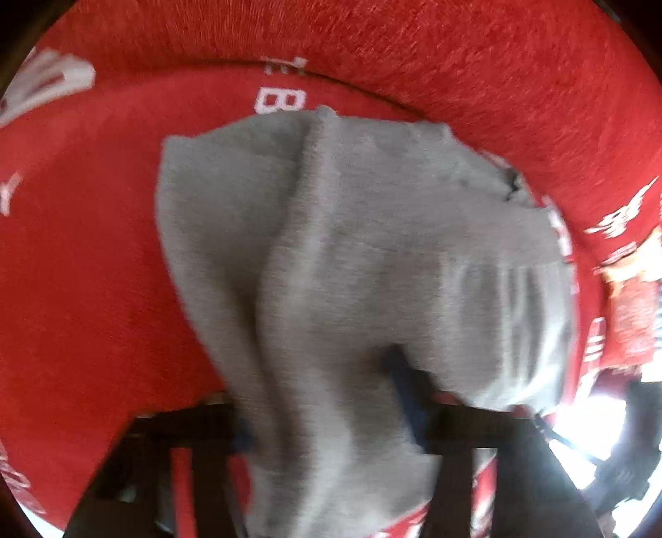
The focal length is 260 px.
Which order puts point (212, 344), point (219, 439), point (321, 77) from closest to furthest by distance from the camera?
1. point (219, 439)
2. point (212, 344)
3. point (321, 77)

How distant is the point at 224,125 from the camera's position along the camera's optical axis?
0.121 metres

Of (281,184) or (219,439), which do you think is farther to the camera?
(281,184)

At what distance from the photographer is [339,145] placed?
134 millimetres

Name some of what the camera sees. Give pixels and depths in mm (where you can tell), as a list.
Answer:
- grey knitted garment (372, 248): 133 mm
- raised red ridge (497, 62)
- red cover (83, 269)

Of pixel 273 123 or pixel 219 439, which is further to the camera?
pixel 273 123

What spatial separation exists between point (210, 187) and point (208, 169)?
0.012m

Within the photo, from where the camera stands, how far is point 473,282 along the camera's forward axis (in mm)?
147

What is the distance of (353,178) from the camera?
13.6 cm

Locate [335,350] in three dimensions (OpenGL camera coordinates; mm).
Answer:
(3, -33, -119)

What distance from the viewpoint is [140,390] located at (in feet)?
0.377

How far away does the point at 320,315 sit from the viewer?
120mm

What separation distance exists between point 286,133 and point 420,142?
95mm

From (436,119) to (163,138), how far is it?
8.62 inches

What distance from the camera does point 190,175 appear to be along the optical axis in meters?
0.114

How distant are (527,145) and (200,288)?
0.307 meters

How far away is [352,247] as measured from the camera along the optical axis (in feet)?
0.427

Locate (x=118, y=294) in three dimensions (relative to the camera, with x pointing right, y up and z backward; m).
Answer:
(-0.123, -0.007, -0.112)
